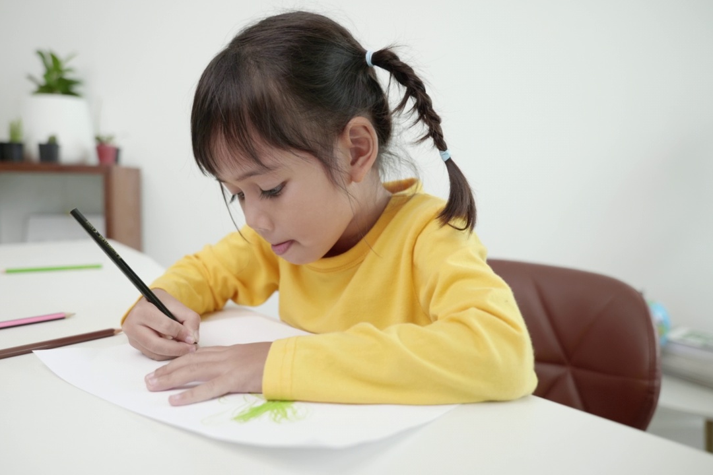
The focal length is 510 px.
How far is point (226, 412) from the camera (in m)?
0.41
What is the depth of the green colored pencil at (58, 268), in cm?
99.1
